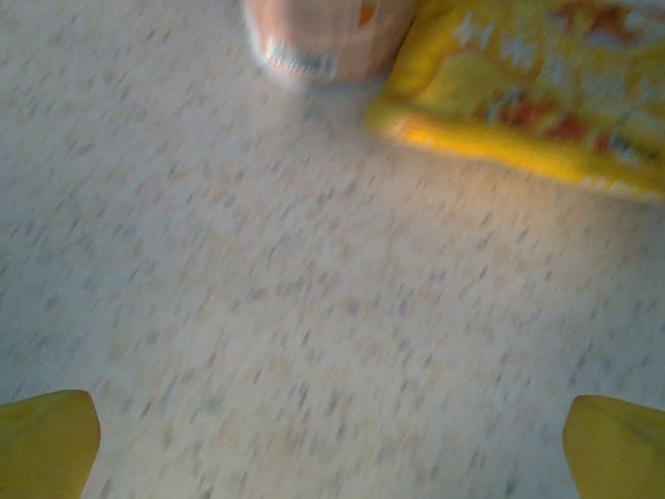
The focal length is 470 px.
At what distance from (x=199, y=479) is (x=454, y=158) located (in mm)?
148

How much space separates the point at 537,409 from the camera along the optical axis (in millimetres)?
154

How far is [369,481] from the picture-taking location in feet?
0.462

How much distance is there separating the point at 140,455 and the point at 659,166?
19.1 centimetres

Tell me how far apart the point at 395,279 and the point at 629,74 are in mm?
126

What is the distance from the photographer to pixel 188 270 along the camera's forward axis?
0.163m

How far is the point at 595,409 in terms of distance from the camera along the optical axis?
0.084m

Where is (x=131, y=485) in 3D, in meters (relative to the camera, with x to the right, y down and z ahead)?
(-0.059, 0.069, 0.135)

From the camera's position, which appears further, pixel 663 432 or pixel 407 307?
pixel 407 307

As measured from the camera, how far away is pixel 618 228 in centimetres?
18.4

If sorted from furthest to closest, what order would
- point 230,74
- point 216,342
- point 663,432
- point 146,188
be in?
point 230,74 → point 146,188 → point 216,342 → point 663,432

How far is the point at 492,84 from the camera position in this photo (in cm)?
17.0

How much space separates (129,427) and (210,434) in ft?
0.081

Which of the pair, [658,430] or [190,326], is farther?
[190,326]

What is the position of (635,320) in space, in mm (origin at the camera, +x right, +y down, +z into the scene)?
(109, 25, 170)

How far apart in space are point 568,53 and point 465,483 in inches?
6.55

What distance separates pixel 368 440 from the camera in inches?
5.73

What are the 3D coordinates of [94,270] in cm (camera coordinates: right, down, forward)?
(-8.2, 0.7, 16.0)

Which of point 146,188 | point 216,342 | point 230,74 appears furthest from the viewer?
point 230,74

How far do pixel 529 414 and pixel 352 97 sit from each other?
0.456 feet

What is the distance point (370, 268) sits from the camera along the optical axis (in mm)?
169

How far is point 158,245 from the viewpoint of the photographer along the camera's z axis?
0.543 ft

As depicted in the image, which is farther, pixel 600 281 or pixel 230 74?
pixel 230 74
